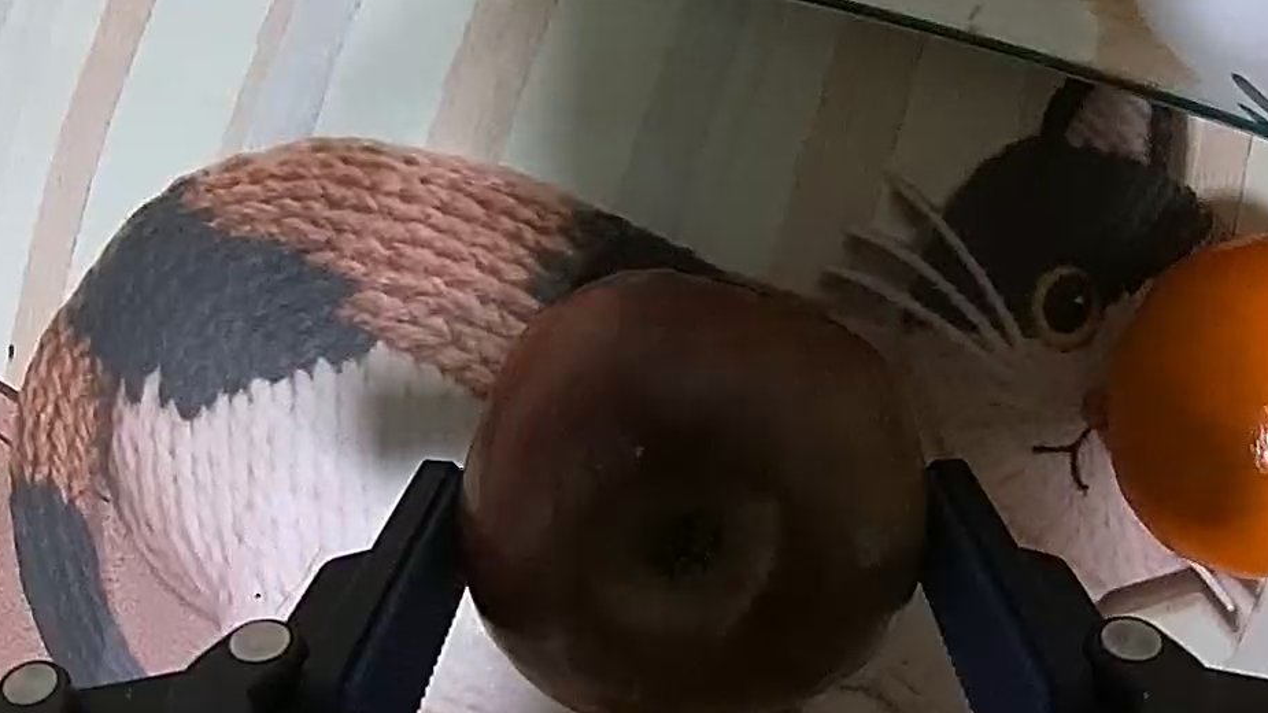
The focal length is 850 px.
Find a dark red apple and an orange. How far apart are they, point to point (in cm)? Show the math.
Dark red apple: at (694, 505), depth ≈ 8.7 cm
Orange: at (1249, 406), depth ≈ 10.5 cm
Offset in the image plane ≈ 8.4 cm
Depth offset = 10.5 - 8.7 = 1.8 cm
Distance = √(offset in the image plane² + depth offset²) = √(8.4² + 1.8²) = 8.6 cm
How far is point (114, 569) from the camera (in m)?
0.134
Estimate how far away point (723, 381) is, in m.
0.091
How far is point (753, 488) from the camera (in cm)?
8.7
